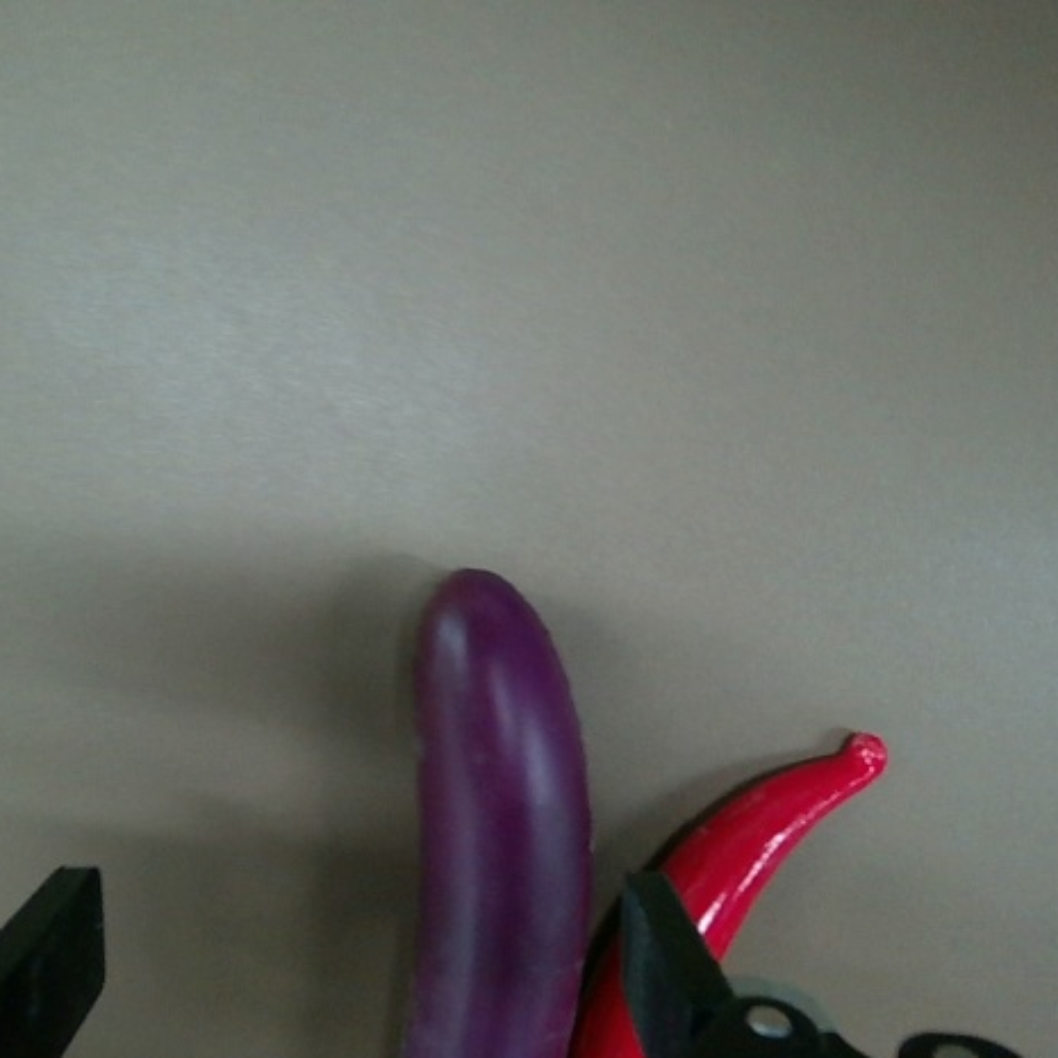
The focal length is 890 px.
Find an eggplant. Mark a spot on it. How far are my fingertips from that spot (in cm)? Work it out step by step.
Where the fingertips would meet: at (365, 889), depth ≈ 16.4 cm
Eggplant: at (501, 761), depth ≈ 19.5 cm
Forward = object depth − fingertip depth = 19.5 − 16.4 = 3.1 cm
Right of the fingertips ≈ 2.8 cm
Down from the fingertips ≈ -1.7 cm
Straight-line distance = √(forward² + right² + down²) = √(3.1² + 2.8² + (-1.7)²) = 4.5 cm
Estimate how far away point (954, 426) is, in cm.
23.3
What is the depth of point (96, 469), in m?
0.210
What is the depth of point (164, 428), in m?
0.211
